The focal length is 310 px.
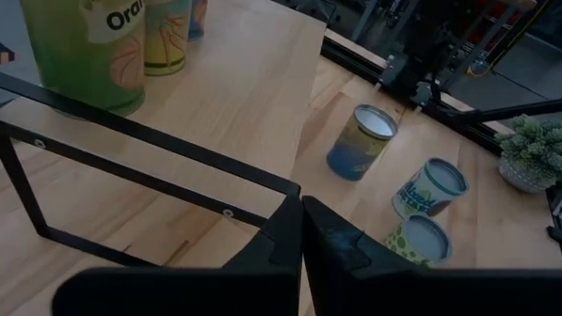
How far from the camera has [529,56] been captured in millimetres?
4311

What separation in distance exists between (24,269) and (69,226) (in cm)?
5.0

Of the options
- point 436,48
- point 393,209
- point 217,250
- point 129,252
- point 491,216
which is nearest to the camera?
point 129,252

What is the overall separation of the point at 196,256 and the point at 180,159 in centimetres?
15.2

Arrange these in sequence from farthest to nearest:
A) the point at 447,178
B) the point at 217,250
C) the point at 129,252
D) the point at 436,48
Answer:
the point at 436,48
the point at 447,178
the point at 217,250
the point at 129,252

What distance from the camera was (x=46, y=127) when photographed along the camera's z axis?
0.196 m

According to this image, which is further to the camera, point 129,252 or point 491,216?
point 491,216

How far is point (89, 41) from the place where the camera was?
175 millimetres

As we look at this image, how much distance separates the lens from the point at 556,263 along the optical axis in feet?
1.635

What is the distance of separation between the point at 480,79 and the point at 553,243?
3856 mm

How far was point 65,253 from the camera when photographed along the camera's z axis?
284mm

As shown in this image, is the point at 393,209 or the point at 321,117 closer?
the point at 393,209

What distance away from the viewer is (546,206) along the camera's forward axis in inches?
24.08

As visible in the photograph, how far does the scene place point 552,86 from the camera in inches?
146.92

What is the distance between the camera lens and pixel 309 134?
52.7 cm

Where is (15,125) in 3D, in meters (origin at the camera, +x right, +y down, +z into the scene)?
(-0.170, -0.021, 0.190)

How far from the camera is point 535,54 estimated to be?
443.9cm

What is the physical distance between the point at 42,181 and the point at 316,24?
1.381 ft

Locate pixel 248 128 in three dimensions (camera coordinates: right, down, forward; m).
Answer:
(-0.028, -0.025, 0.256)

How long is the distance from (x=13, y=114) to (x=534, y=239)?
28.10 inches

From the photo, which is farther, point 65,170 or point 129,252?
point 65,170

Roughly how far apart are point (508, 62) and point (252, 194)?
4.937m

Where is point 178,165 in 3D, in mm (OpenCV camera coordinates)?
(-70, 6, 208)
